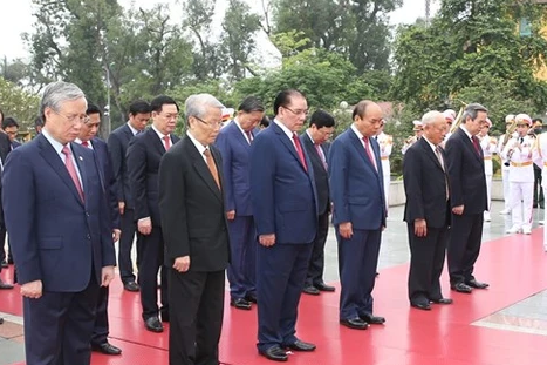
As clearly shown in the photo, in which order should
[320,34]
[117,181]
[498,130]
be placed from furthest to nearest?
[320,34]
[498,130]
[117,181]

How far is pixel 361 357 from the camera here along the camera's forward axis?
5.39 metres

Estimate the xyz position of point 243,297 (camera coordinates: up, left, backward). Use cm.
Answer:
(-109, 29, -725)

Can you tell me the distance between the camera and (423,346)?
5.67 m

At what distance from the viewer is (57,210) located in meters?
3.88

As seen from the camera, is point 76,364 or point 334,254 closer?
point 76,364

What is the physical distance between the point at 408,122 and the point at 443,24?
7.57 metres

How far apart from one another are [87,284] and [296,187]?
6.41 ft

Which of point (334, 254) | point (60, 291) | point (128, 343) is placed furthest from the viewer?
point (334, 254)

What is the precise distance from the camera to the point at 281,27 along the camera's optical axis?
45.7 meters

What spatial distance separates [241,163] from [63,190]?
3054 mm

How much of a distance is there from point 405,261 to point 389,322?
11.1ft

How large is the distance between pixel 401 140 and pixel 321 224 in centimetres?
1394

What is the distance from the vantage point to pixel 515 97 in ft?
84.9

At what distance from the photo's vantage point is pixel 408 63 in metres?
29.1

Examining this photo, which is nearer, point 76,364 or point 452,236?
point 76,364

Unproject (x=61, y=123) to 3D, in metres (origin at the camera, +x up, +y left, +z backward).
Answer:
(0.29, 1.06, -3.86)

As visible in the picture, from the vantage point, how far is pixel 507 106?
69.4 ft

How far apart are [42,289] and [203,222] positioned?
1.10 metres

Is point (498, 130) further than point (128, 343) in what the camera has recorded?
Yes

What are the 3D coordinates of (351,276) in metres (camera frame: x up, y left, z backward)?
(-0.76, -0.64, -6.22)

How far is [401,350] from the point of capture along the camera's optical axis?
5.58m

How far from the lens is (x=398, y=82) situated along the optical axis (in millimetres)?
29521
